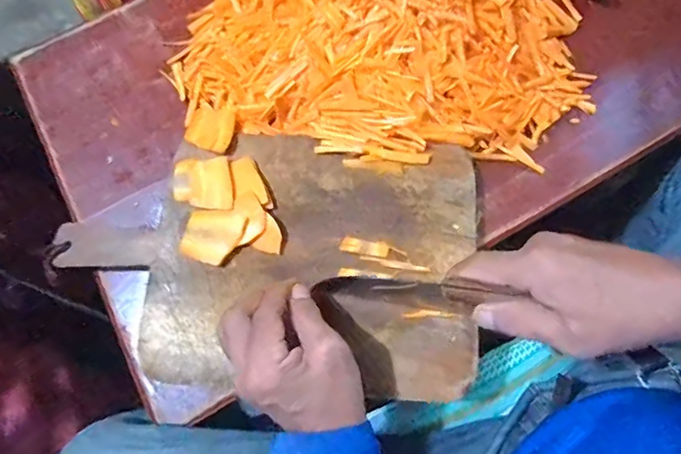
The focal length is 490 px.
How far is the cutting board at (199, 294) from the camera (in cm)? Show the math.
Opposite edges: (57, 229), (473, 251)
Real size: about 38.3 cm
Size in pixels = sqrt((473 - 57)^2 + (251 - 229)^2) = 417 px
Depth = focal length * real size / size in pixels = 490 * 38.3 / 417 = 45.0 cm
